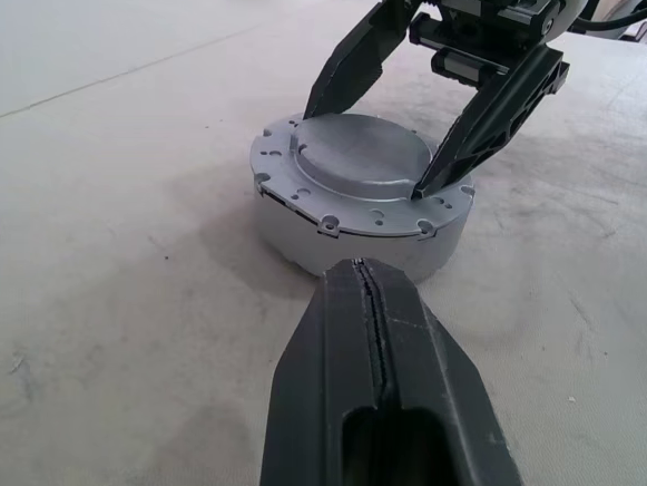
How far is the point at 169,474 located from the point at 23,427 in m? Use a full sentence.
The point at 169,474 and the point at 23,427 sit about 0.044 meters from each other.

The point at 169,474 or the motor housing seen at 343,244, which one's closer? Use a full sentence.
From the camera's viewpoint, the closer of the motor housing seen at 343,244 and the point at 169,474 is the point at 169,474.

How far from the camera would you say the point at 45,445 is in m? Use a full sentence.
The point at 45,445 has a depth from the camera of 0.117 meters.

